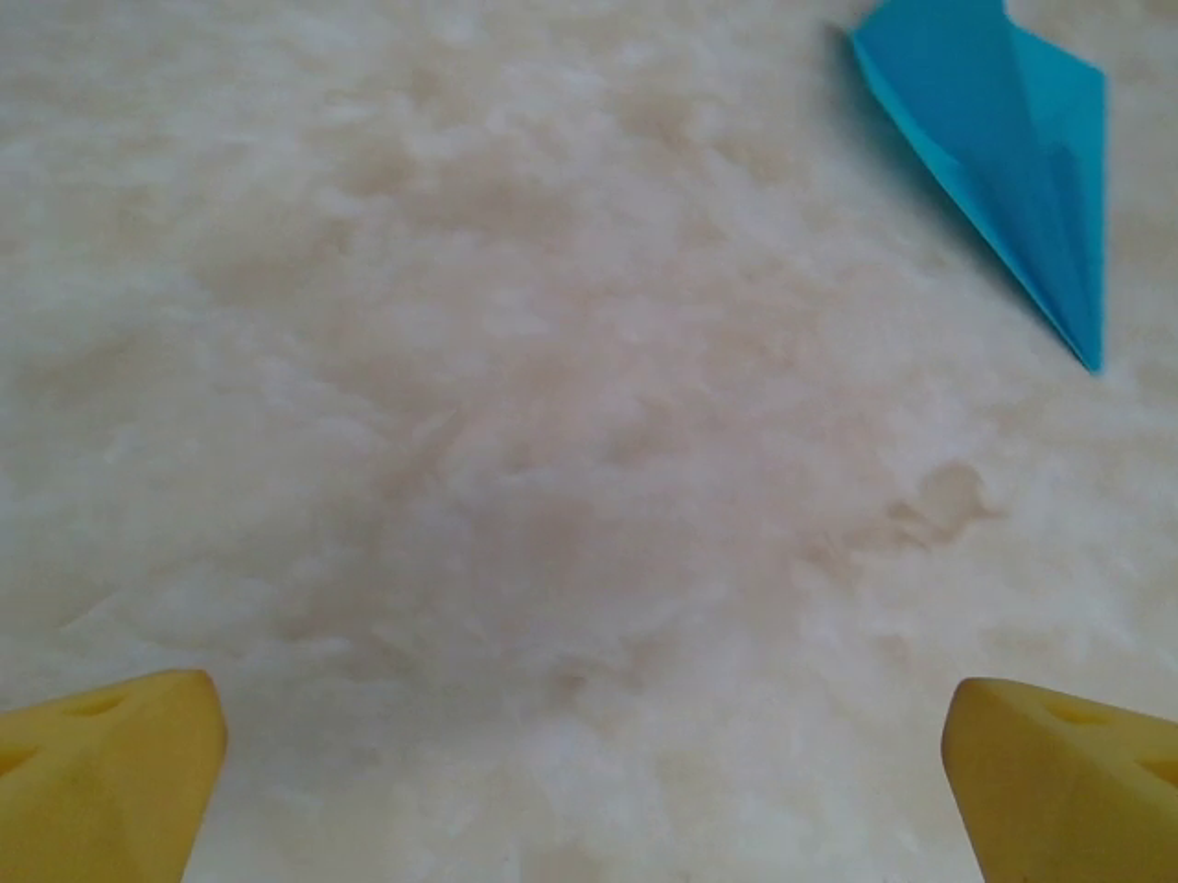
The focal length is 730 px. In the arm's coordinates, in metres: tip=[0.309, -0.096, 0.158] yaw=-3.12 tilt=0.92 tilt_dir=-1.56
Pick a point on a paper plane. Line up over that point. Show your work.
Paper plane: at (1013, 148)
Going straight down, the gripper lands at: (571, 767)
Gap right in the image ≈ 0.178 m
Gap up in the image ≈ 0.232 m
Image right, in the arm's axes = (cos(yaw), sin(yaw)) = (cos(-3.12), sin(-3.12)) = (-1.000, -0.022)
Image up, in the arm's axes = (-sin(yaw), cos(yaw)) = (0.022, -1.000)
Move = gap right * image right + gap up * image up = 0.178 * (-1.000, -0.022) + 0.232 * (0.022, -1.000) = (-0.173, -0.236) m
Target = tip + move = (0.309, -0.096) + (-0.173, -0.236) = (0.136, -0.332) m
Length of the move = sqrt((-0.173)^2 + (-0.236)^2) = 0.293 m
Lined up before moving (within 0.02 m)? 0.293 >= 0.02, so no
